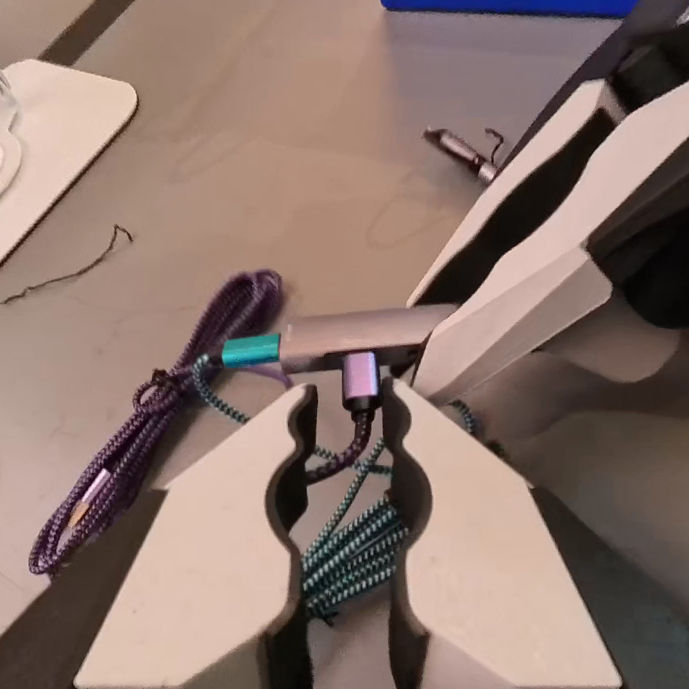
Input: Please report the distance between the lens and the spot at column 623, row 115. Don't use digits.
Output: sixteen centimetres
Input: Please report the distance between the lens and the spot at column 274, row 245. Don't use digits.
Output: twenty-eight centimetres
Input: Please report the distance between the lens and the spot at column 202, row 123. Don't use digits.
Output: thirty-six centimetres
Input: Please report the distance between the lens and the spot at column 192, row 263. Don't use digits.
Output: twenty-nine centimetres
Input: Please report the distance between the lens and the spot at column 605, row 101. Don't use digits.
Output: fifteen centimetres
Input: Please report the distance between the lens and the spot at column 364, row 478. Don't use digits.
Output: eighteen centimetres
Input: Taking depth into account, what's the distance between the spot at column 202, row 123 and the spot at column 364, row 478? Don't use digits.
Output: twenty-seven centimetres
